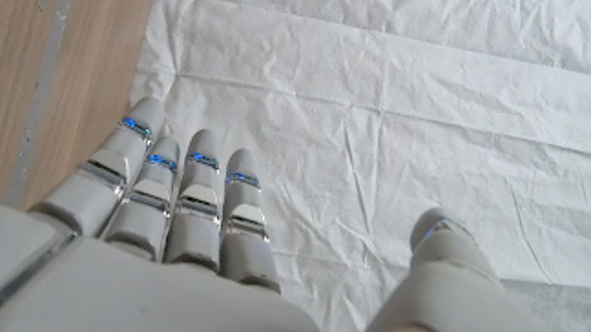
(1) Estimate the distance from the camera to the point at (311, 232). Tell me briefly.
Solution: Looks like 21.7in.
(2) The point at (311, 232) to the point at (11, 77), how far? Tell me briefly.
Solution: About 15.8in, straight-line.
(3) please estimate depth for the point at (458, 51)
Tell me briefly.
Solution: Looks like 25.3in.
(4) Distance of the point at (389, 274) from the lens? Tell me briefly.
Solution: 22.7in.
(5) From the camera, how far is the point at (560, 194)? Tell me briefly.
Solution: Estimated at 26.1in.
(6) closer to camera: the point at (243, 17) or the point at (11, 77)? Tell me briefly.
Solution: Closer: the point at (11, 77)
